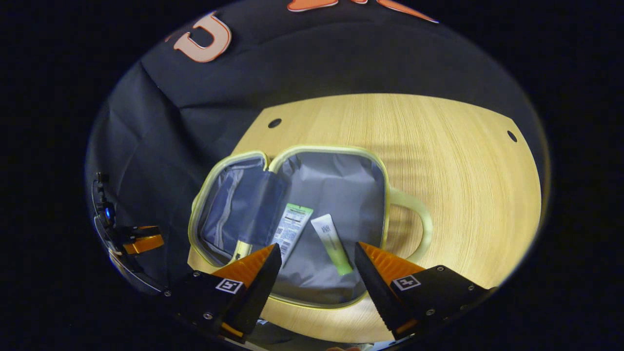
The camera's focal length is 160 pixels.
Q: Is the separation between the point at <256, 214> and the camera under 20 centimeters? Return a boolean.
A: false
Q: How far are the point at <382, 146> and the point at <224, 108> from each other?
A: approx. 643 millimeters
